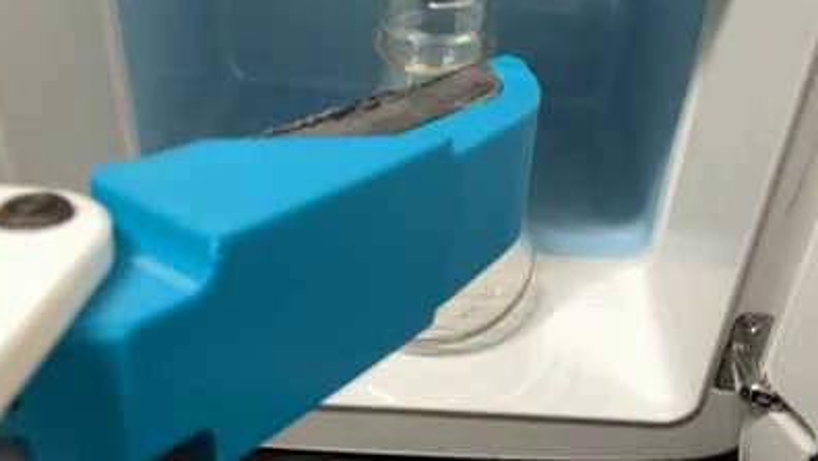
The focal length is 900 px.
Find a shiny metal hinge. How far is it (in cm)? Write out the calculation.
Pixel: (744, 352)
Edges: (742, 315), (751, 406)
Apparent span = sqrt((751 - 742)**2 + (406 - 315)**2) = 91 px
True span ~ 2.7 cm
Depth = focal length * true span / apparent span = 900 * 2.7 / 91 = 26.7 cm
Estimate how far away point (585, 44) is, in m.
0.451
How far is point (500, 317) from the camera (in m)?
0.334
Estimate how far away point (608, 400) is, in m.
0.311
